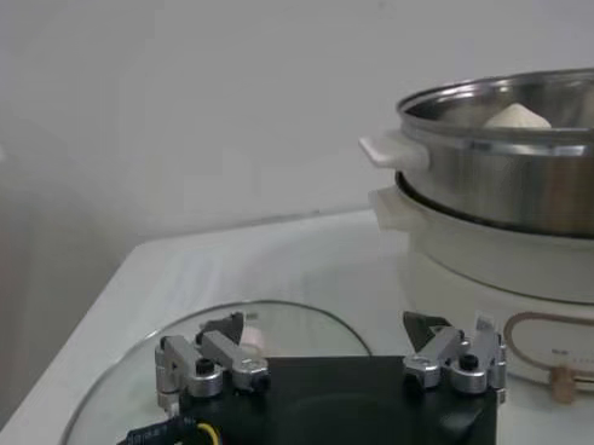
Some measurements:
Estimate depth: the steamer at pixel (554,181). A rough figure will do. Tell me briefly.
Seen from the camera, the steamer at pixel (554,181) lies at a depth of 10 in.
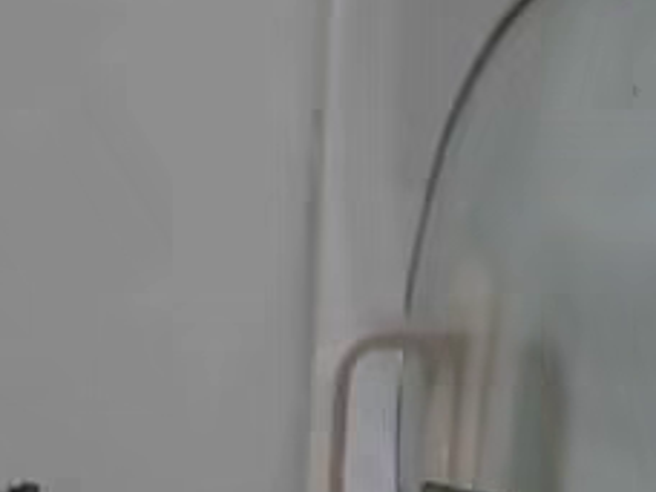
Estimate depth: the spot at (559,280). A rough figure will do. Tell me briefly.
Seen from the camera, the spot at (559,280) lies at a depth of 11 in.
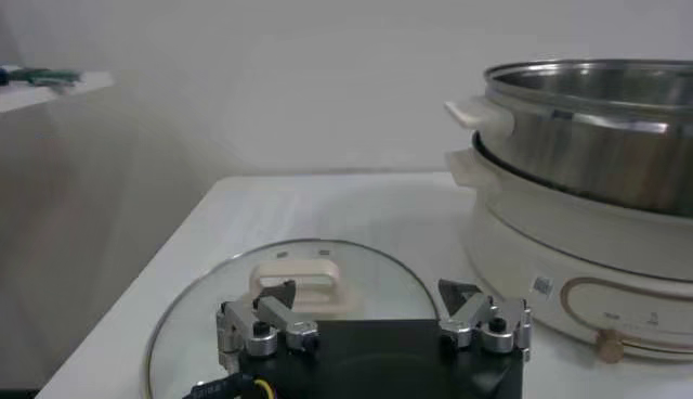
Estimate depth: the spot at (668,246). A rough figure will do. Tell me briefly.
Seen from the camera, the spot at (668,246) lies at a depth of 10 in.
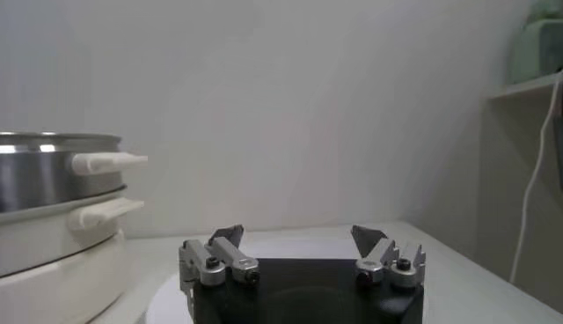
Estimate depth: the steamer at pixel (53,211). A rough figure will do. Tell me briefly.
Seen from the camera, the steamer at pixel (53,211) lies at a depth of 11 in.
